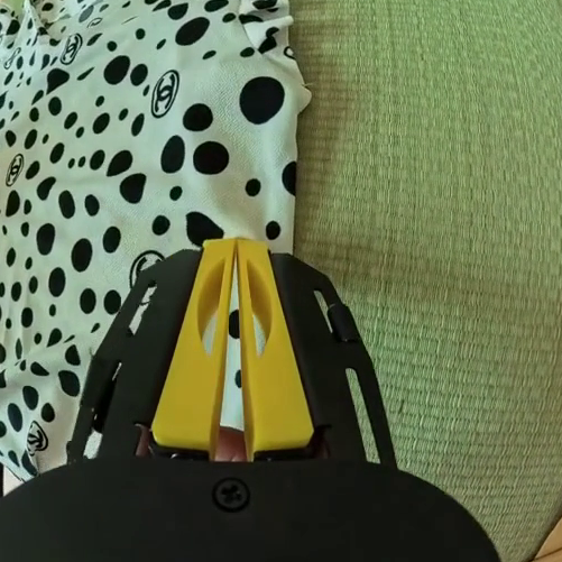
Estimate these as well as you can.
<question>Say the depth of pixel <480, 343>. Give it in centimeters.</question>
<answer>14.1</answer>
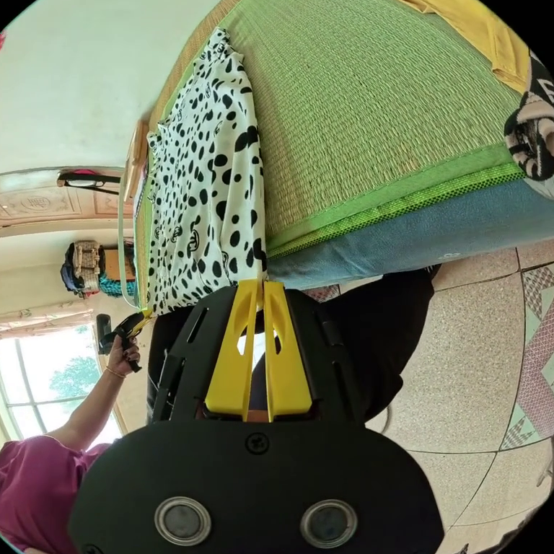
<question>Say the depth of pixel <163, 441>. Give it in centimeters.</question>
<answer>3.7</answer>
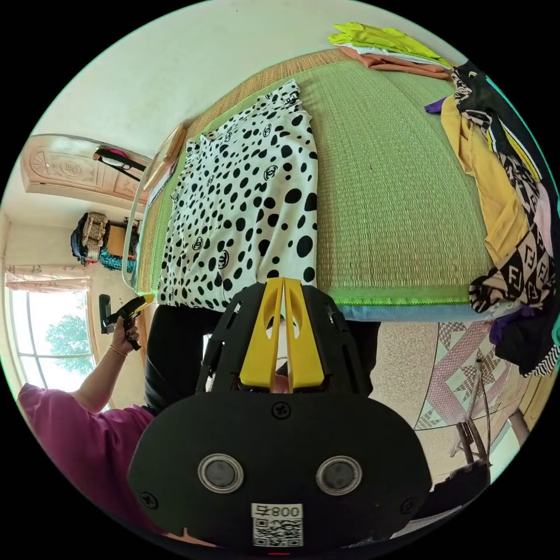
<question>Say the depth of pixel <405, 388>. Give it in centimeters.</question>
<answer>45.4</answer>
